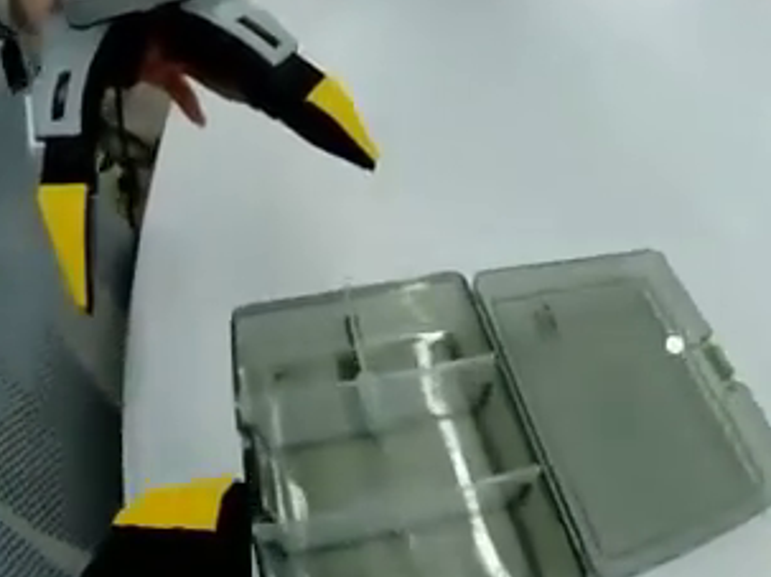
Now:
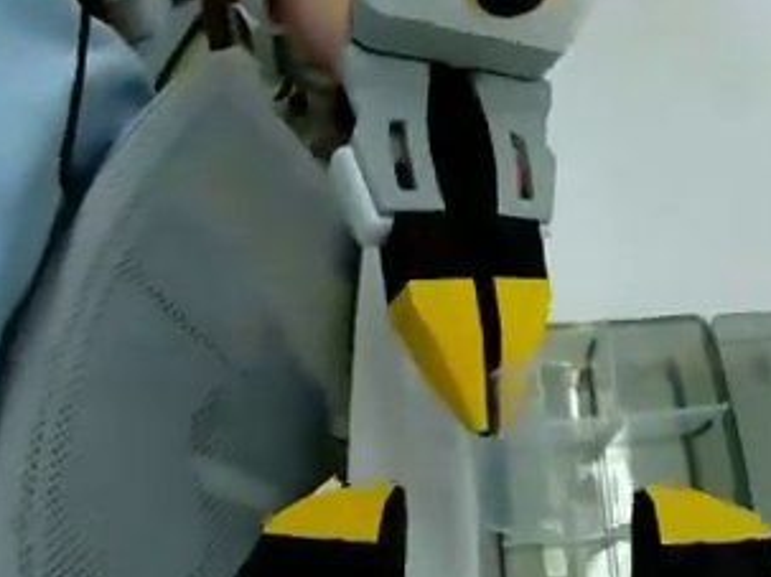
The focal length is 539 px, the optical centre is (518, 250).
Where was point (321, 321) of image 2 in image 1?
[99, 337]
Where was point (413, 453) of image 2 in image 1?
[191, 454]
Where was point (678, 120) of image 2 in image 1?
[453, 111]
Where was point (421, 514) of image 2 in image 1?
hidden
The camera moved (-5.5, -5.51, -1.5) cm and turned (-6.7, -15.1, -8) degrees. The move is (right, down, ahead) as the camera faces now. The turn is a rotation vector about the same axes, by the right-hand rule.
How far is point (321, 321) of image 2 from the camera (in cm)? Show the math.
In image 1: (99, 337)
Lens distortion: too large to triangulate
Depth by eye ≈ 31.7 cm
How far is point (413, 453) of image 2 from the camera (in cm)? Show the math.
In image 1: (191, 454)
Lens distortion: too large to triangulate
Depth by eye ≈ 26.9 cm
